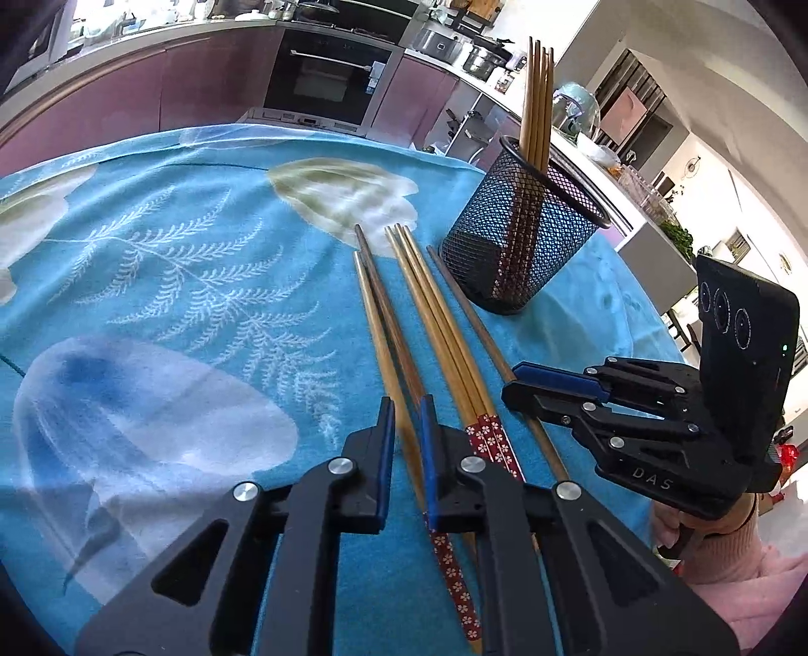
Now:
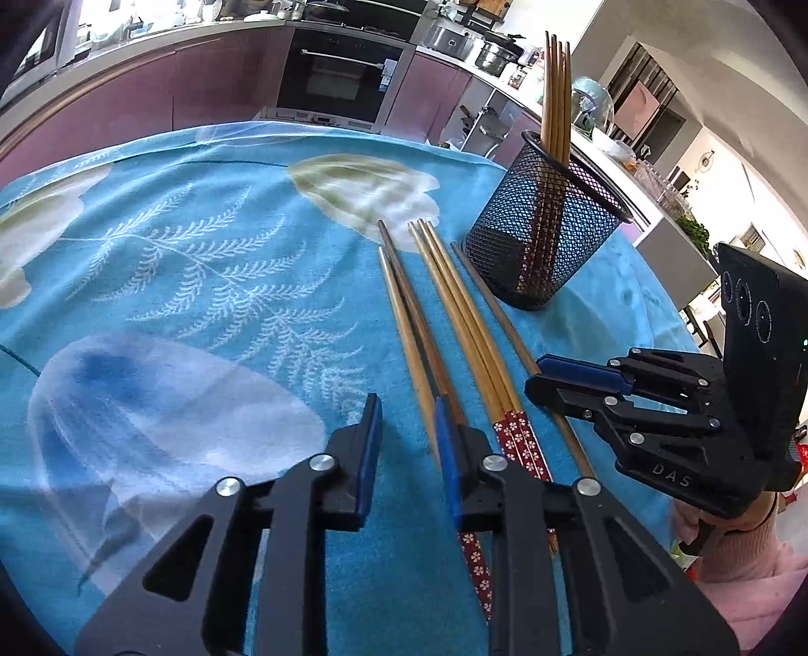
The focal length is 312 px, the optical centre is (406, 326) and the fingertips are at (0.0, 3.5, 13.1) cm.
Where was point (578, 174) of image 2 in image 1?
[556, 180]
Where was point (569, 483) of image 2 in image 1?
[548, 486]
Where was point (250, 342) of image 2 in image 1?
[226, 346]
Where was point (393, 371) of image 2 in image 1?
[366, 375]
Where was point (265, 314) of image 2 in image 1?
[241, 317]
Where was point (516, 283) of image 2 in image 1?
[491, 288]
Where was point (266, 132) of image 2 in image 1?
[249, 135]
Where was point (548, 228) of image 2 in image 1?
[525, 234]
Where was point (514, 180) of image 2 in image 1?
[492, 186]
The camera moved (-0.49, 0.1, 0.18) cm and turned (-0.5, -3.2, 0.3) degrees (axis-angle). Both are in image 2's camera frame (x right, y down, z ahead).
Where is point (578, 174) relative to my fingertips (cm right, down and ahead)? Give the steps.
Match in image 1: (556, 180)
Lens distortion: too large to triangulate
Depth ≈ 19.1 cm
Right of the camera ≈ 13.1 cm
Down from the camera ≈ -11.6 cm
From the fingertips = (right, down, depth) − fingertips = (13.1, -11.6, 19.1) − (0.0, 3.5, 13.1) = (13.1, -15.1, 6.0) cm
Is that point where the fingertips would close? no
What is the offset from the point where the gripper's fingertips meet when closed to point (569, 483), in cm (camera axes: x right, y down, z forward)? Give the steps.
Match in image 1: (548, 486)
Lens distortion: too large to triangulate
Depth ≈ 13.9 cm
Right of the camera ≈ 9.0 cm
Down from the camera ≈ 8.7 cm
From the fingertips = (right, down, depth) − fingertips = (9.0, 8.7, 13.9) − (0.0, 3.5, 13.1) = (9.0, 5.2, 0.8) cm
Is that point where the fingertips would close? no
